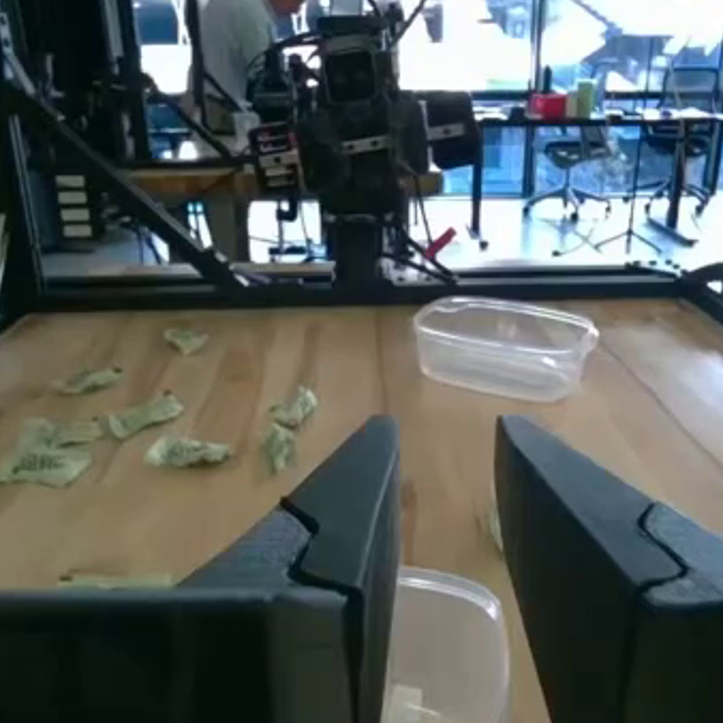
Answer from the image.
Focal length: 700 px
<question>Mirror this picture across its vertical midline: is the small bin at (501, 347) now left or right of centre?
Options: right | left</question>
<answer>left</answer>
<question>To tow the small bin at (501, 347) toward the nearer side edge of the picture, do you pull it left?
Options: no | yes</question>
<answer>no</answer>
